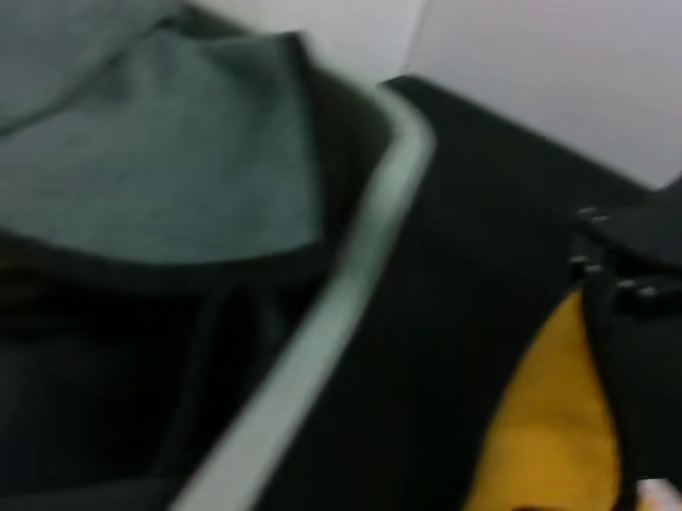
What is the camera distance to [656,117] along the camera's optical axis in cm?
75.5

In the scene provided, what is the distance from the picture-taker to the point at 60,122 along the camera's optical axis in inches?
7.21

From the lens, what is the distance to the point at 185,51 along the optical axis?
22.4 cm

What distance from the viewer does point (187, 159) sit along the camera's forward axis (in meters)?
0.196

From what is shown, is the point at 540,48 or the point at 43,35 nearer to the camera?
the point at 43,35

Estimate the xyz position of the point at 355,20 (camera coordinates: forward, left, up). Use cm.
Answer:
(67.4, -2.2, 24.6)

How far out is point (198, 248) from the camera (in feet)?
0.550

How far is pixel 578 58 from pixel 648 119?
10.9 centimetres

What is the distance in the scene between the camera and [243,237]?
17.3 centimetres

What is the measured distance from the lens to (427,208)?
0.557 m

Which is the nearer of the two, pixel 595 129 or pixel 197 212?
pixel 197 212

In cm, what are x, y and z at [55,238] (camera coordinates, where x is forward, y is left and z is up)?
(15.5, 6.6, 0.5)

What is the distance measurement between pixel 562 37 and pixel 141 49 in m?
0.658

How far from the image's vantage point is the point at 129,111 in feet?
0.650

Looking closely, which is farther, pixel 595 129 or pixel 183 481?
pixel 595 129

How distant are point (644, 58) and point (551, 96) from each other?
0.344ft

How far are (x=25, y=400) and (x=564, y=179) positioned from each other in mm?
660

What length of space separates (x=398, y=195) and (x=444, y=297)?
0.291 meters

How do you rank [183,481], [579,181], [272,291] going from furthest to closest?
1. [579,181]
2. [272,291]
3. [183,481]

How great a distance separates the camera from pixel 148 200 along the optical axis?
0.178 meters

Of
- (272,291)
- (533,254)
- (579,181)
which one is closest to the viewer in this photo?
(272,291)

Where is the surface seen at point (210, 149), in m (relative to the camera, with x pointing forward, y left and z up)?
(0.201, 0.038, 0.034)

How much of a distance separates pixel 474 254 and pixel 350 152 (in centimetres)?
31.5
